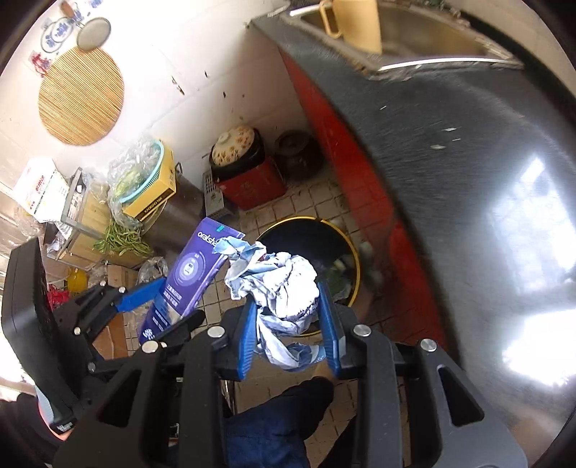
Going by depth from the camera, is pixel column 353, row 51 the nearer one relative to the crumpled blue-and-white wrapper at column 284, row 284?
no
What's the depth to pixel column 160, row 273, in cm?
88.1
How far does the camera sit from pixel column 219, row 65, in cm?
63.5
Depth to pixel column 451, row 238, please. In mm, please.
123
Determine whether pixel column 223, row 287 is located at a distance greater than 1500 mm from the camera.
no
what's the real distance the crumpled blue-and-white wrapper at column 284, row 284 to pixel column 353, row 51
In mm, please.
314
